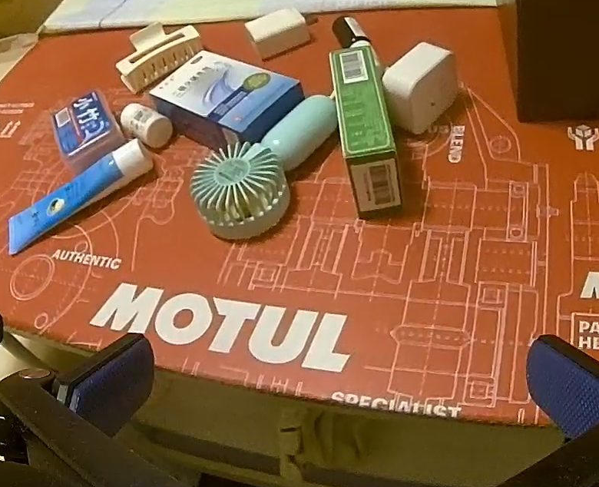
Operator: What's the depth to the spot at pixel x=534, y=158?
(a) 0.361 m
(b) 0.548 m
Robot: a
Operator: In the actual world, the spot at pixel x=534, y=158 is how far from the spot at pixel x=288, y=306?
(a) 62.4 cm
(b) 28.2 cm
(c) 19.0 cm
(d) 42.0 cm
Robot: c
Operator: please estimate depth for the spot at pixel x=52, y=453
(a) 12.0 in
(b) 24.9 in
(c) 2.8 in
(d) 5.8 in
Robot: c
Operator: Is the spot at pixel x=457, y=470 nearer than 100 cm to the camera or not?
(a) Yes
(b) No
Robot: a
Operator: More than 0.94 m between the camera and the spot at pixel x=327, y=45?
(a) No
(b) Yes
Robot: a
